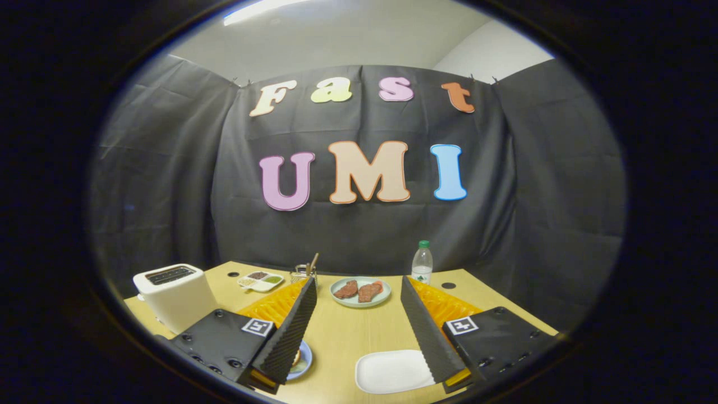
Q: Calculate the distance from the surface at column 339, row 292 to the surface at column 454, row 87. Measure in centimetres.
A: Roughly 144.4 centimetres.
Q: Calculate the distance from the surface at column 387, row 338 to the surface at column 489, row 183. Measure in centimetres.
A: Roughly 90.2 centimetres.
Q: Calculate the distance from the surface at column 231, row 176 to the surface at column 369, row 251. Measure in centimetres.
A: Roughly 92.2 centimetres.
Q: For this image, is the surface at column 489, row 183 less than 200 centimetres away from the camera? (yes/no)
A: yes
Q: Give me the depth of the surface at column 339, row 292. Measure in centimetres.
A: Roughly 56.3 centimetres from the viewpoint.
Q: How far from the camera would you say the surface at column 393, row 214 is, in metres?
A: Its depth is about 0.846 metres.
